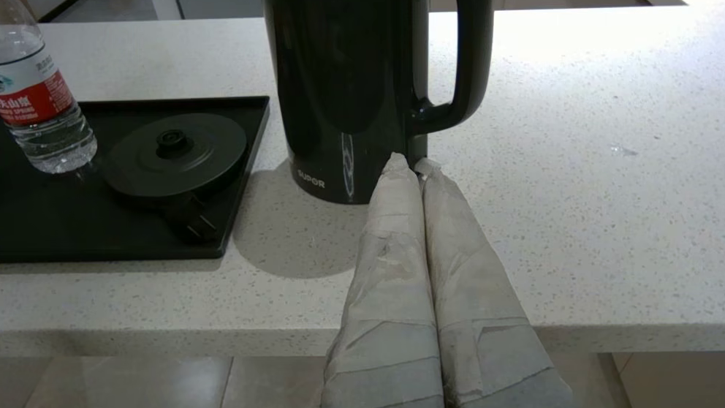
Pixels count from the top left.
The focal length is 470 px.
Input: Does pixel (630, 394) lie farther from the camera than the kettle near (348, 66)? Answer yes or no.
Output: yes
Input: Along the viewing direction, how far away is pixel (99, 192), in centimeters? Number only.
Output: 47
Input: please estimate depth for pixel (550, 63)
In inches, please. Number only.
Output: 24
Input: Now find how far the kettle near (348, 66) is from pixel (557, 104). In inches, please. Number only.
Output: 12
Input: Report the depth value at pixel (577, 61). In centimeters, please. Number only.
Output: 60
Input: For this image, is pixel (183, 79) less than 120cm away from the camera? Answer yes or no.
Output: yes
